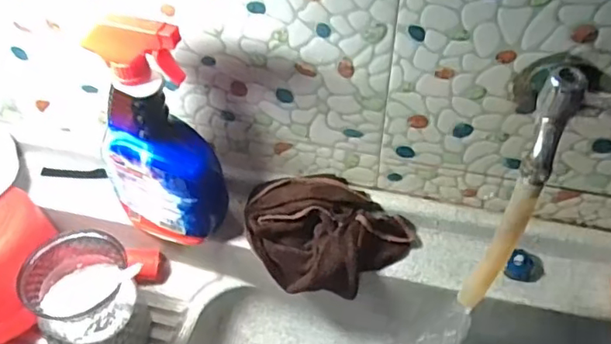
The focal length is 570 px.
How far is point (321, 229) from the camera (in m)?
0.59
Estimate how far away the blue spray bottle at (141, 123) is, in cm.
55.6
